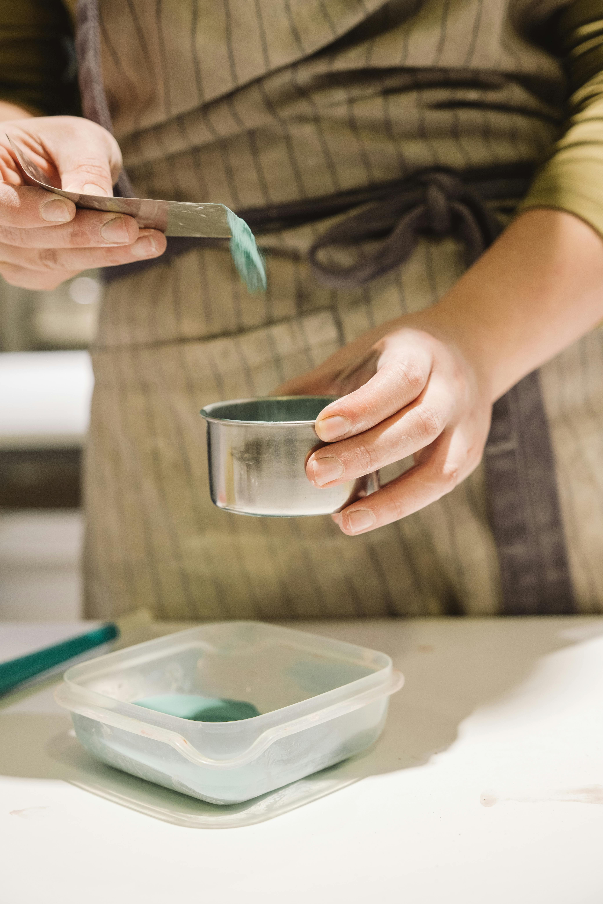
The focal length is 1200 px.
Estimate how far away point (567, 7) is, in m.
0.781
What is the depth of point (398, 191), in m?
0.789
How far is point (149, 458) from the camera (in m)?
0.882
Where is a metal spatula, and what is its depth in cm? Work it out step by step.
Pixel: (140, 206)
Endpoints: (23, 174), (230, 231)
Apparent span = √((230 - 23)² + (231 - 174)²) = 215 px
Real span ≈ 9.9 cm
Distance from the camera = focal length · real span / apparent span = 1200 · 9.9 / 215 = 55.3 cm
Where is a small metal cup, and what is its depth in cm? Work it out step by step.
Pixel: (271, 457)
Endpoints: (201, 412), (353, 501)
Apparent span = √((353 - 201)² + (501 - 412)²) = 176 px
Real span ≈ 8.5 cm
Distance from the camera = focal length · real span / apparent span = 1200 · 8.5 / 176 = 58.0 cm
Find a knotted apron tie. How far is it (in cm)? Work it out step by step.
Pixel: (406, 224)
Endpoints: (310, 264), (516, 188)
Apparent span = √((516 - 310)² + (264 - 188)²) = 220 px
Real span ≈ 14.1 cm
Distance from the camera = focal length · real span / apparent span = 1200 · 14.1 / 220 = 76.9 cm
